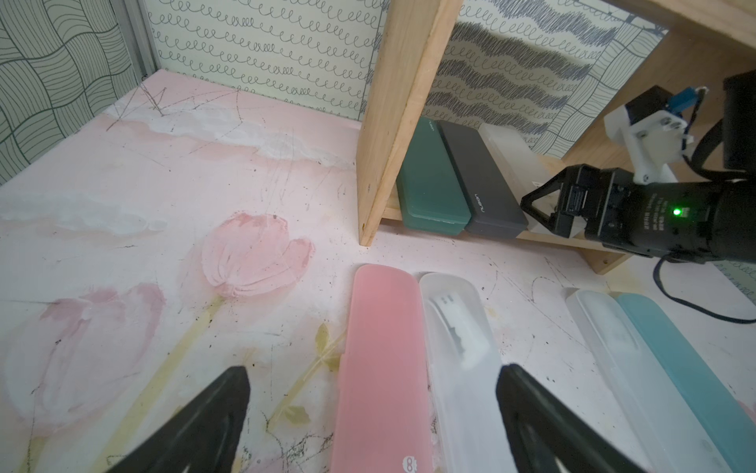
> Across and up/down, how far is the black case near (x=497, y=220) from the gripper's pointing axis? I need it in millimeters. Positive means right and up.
(134, -32)
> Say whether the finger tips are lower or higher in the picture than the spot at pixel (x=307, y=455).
higher
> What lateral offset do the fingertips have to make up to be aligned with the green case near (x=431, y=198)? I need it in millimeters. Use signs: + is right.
62
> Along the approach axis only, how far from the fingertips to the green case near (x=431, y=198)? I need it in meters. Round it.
0.20
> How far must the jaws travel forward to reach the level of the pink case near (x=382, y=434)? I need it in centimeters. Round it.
5
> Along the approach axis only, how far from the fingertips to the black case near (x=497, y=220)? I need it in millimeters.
196
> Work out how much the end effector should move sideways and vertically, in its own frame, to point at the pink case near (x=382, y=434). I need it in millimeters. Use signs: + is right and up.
(7, -131)
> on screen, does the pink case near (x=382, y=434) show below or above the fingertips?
below
